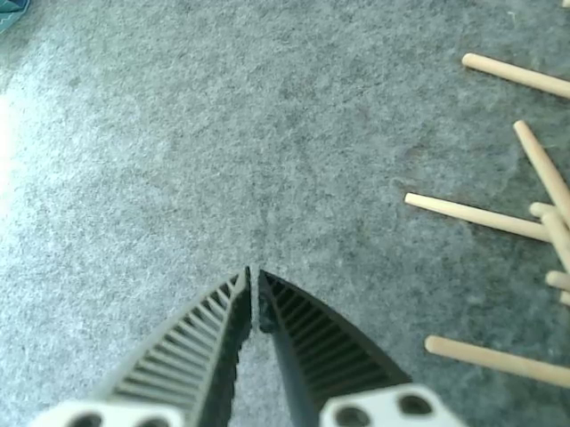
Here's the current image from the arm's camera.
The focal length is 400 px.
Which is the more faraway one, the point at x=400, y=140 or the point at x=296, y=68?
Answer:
the point at x=296, y=68
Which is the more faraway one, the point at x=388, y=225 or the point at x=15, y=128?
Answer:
the point at x=15, y=128
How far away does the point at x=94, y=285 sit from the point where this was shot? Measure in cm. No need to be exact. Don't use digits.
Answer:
twenty-two centimetres
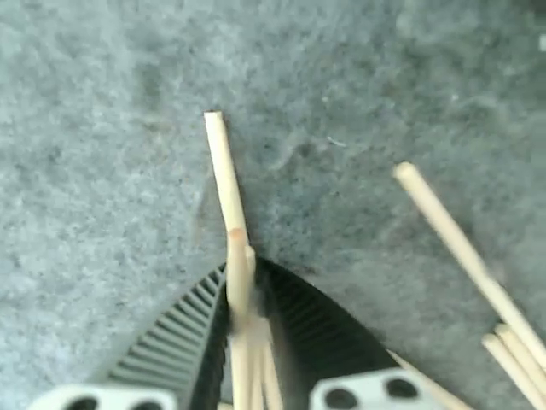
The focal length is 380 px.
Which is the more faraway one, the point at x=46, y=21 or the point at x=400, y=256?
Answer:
the point at x=400, y=256
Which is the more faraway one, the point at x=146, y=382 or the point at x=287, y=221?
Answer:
the point at x=287, y=221
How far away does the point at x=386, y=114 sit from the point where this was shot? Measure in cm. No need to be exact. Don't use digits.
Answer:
ten centimetres
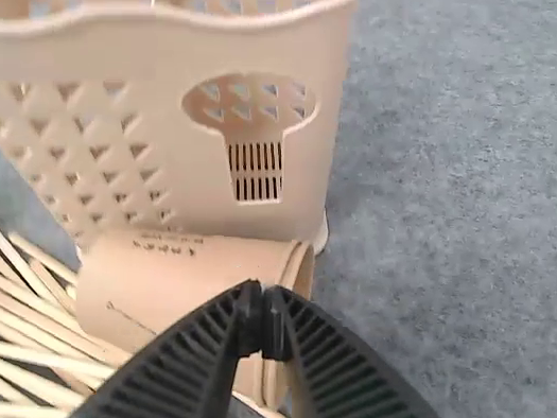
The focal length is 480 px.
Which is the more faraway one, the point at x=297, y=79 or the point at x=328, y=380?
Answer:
the point at x=297, y=79
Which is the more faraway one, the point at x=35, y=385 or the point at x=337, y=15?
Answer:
the point at x=35, y=385
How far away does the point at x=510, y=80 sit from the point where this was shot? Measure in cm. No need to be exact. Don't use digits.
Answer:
thirty-six centimetres
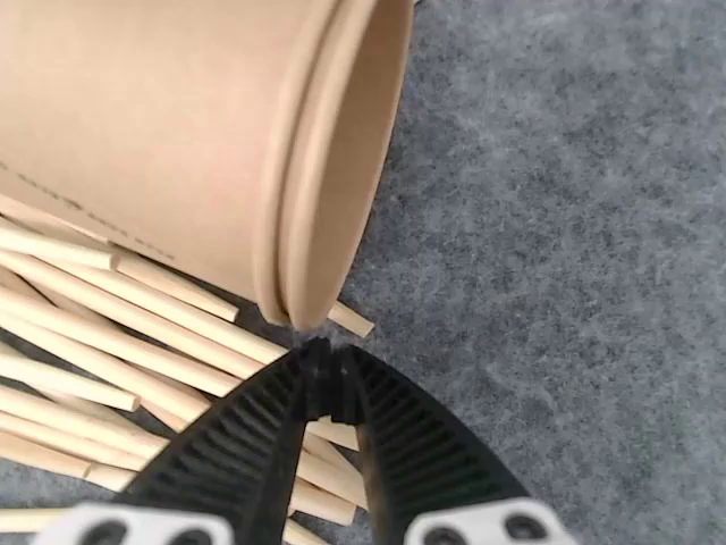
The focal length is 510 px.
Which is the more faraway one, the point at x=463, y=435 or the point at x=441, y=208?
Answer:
the point at x=441, y=208
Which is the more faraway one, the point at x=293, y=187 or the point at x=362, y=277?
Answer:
the point at x=362, y=277
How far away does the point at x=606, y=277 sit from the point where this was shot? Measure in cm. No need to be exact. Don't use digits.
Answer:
fourteen centimetres
